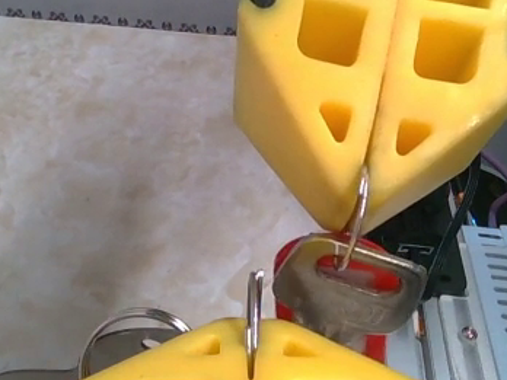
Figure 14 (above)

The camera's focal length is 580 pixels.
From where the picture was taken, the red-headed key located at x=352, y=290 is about 4 inches away.
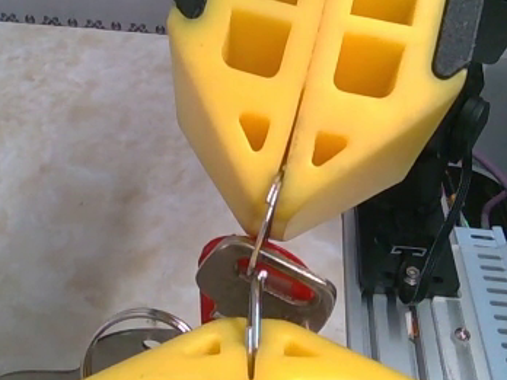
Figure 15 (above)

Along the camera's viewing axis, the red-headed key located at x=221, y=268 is 4 inches out.
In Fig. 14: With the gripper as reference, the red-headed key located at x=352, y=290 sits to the right.
